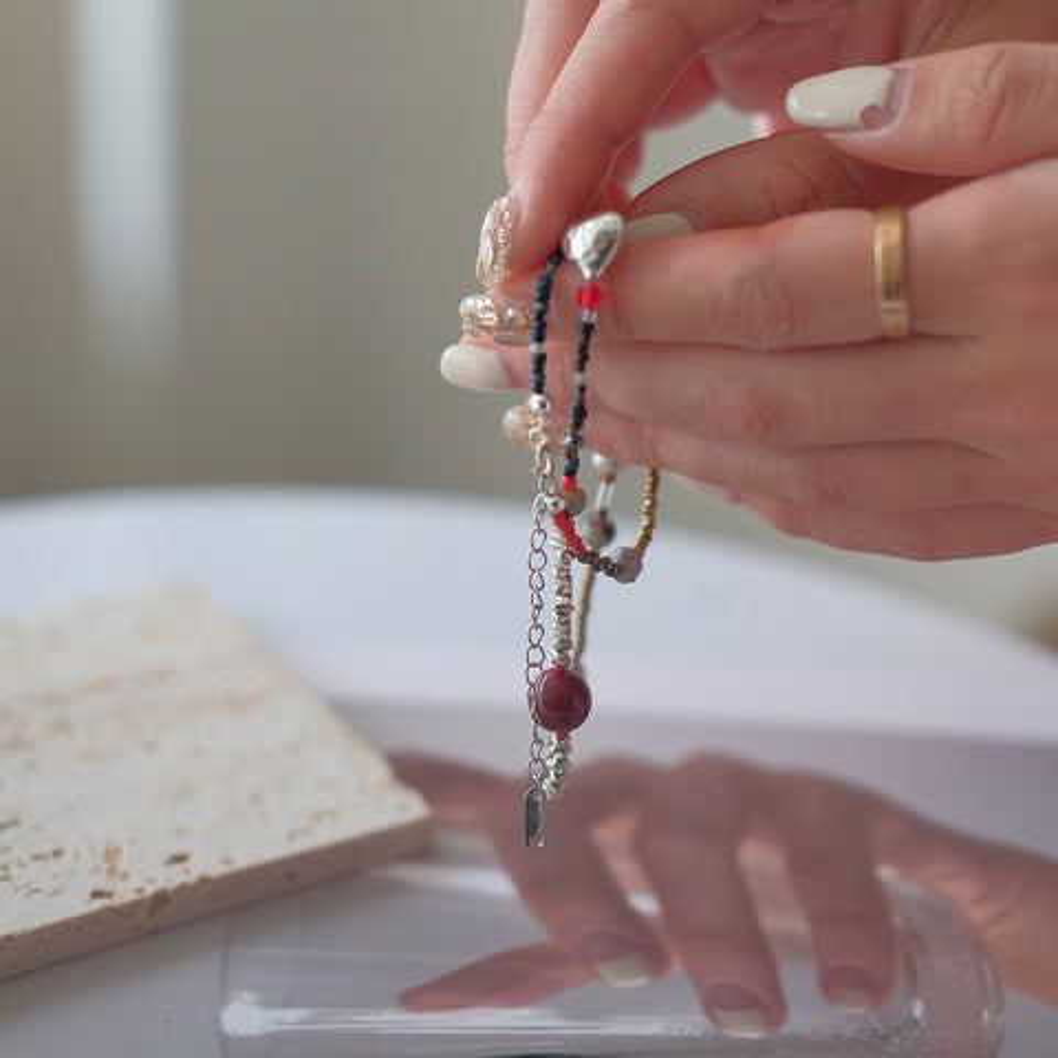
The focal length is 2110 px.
In this picture, how far from the camera is the red bead at (560, 699)? I'd say 32.5 cm.
Depth estimate for the silver charm tag at (594, 243), please. Roughly 29.9 cm from the viewpoint.
Depth check: which is nearer the camera, the gold ring or point (719, 726)? The gold ring is nearer the lens.
hey which is further back, point (702, 829) or point (825, 184) It would be point (702, 829).
Depth reading at the beaded necklace at (565, 536)? About 32.3 cm from the camera.
What depth would a depth sensor at the camera report for point (772, 327)? Around 29.9 cm.
